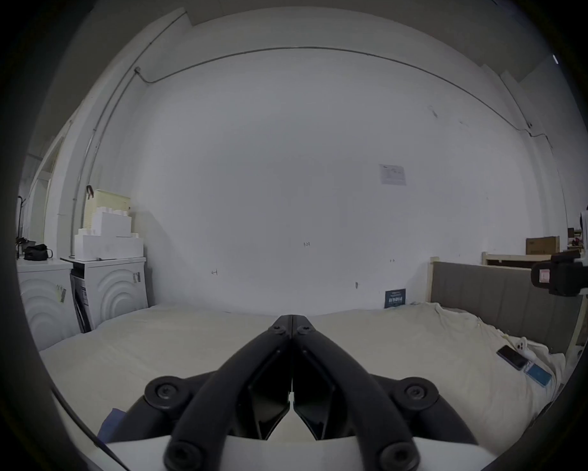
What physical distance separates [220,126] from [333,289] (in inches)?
60.73

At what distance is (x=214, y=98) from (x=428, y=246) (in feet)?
7.410

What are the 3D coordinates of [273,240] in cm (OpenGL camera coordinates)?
(-13.4, -3.0, -118.5)

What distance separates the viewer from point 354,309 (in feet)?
3.707

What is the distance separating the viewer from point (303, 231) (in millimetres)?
1184

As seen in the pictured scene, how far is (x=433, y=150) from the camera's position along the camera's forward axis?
1.190 metres

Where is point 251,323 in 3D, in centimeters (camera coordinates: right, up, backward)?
(-24.2, -50.3, -94.1)

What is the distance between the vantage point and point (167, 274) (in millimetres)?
1190

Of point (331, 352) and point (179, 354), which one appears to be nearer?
point (331, 352)

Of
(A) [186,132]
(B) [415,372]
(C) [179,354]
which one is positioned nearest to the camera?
(B) [415,372]

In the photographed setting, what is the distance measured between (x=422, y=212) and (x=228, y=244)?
4.823 feet

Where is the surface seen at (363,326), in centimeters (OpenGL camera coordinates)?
(37.5, -48.9, -84.9)

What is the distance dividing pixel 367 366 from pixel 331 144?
4.414 ft

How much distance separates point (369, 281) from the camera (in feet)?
3.772

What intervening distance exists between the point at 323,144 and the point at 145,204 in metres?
1.583

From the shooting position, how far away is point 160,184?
124.2 cm

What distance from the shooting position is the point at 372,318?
94.4cm

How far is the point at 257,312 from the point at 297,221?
67.3 centimetres

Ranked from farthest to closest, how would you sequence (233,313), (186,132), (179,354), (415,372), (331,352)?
1. (186,132)
2. (233,313)
3. (179,354)
4. (415,372)
5. (331,352)

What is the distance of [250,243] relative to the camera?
118.8cm

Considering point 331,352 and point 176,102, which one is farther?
point 176,102

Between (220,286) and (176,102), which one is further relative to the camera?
(176,102)

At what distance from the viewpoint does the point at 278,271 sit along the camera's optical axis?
1.170 metres
